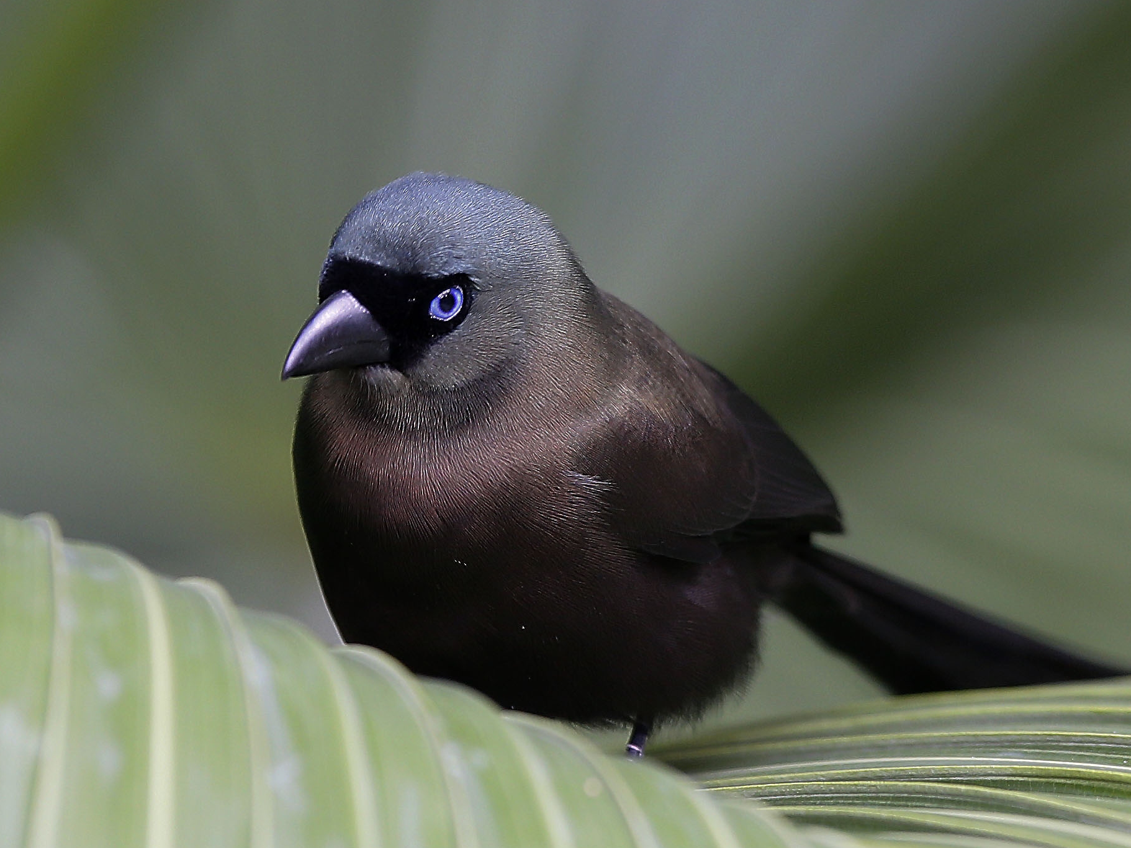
the bird @ (x=576, y=487) span across (cm)	7.0
